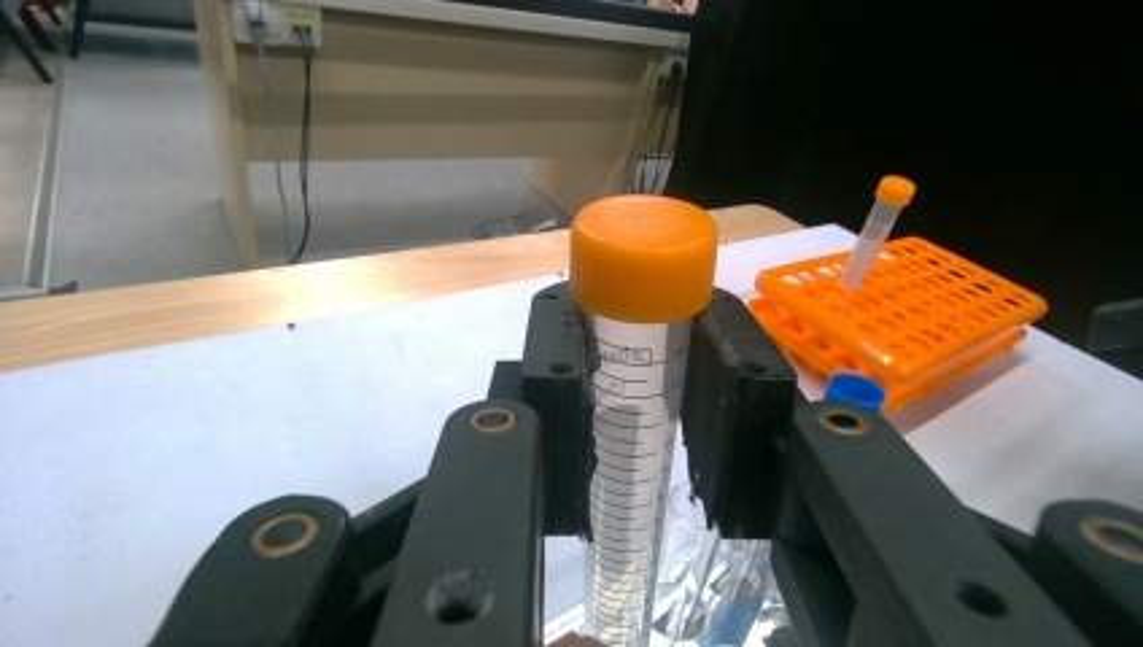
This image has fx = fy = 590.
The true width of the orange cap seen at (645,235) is 2.2 cm.
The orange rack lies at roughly 41.5 cm from the camera.
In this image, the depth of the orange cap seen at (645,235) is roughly 8.9 cm.
